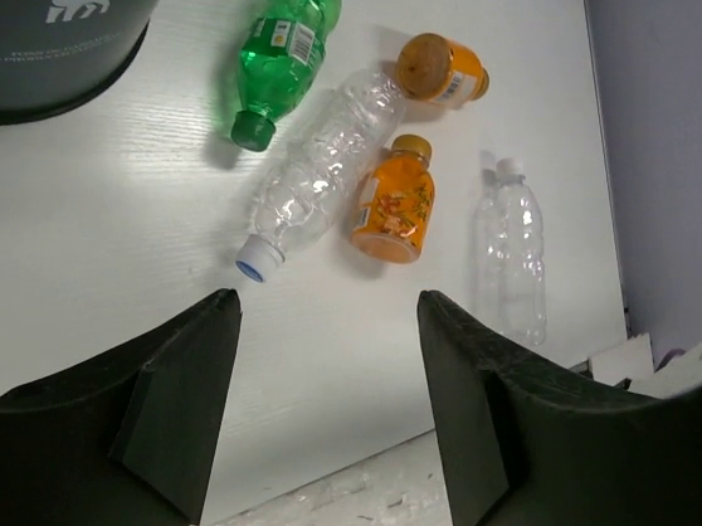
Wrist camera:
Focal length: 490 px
**How wide is the orange-filled bottle @ (x=396, y=199), for grasping purposes? Round it. Tell me briefly.**
Something like 0.06 metres.

**How long is it, the orange-filled bottle @ (x=396, y=199)? Round it. Tell me briefly.**
My estimate is 0.12 metres.

**Which is nearer to us in this shot, the green bottle @ (x=282, y=55) or the orange-filled bottle @ (x=396, y=199)? Tell me briefly.**
The green bottle sits closer.

